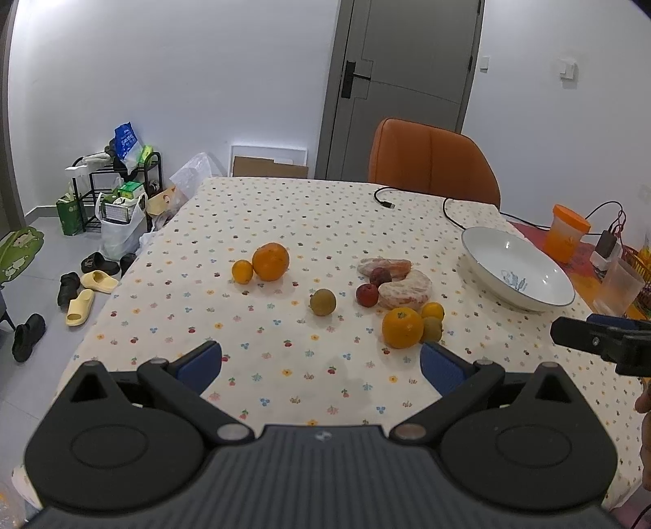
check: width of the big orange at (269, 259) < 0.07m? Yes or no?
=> Yes
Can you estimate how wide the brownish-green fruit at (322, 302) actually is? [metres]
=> The breadth of the brownish-green fruit at (322, 302) is about 0.026m.
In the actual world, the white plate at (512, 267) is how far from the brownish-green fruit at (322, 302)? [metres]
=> The distance separating the white plate at (512, 267) and the brownish-green fruit at (322, 302) is roughly 0.349m.
